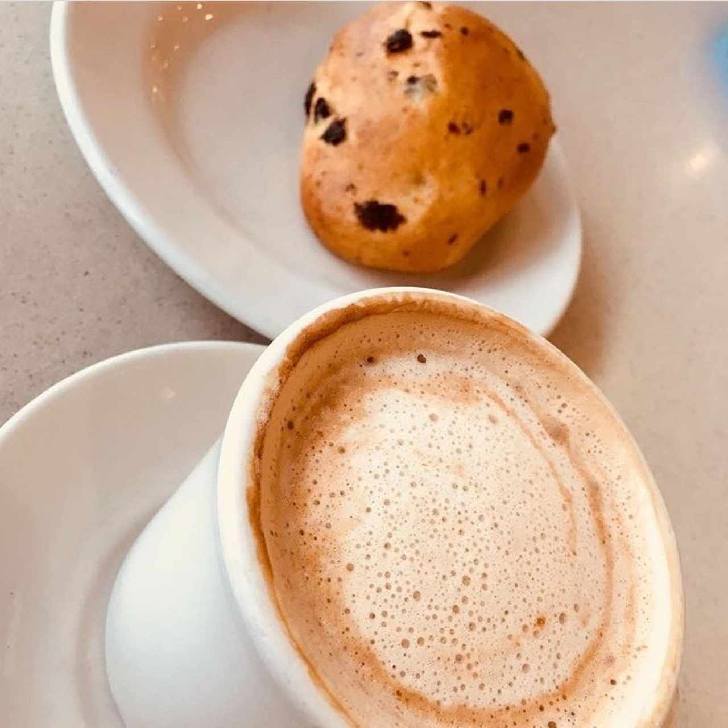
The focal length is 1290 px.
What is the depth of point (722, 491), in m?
0.304
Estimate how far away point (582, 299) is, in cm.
31.9
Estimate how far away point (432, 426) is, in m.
0.216
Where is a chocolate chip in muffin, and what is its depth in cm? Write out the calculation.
Pixel: (379, 215)
Edges: (354, 209), (405, 221)
Apparent span = sqrt((405 - 354)^2 + (221 - 209)^2) = 52 px
Real span: about 1.2 cm
Distance = focal length * real span / apparent span = 1290 * 1.2 / 52 = 29.8 cm
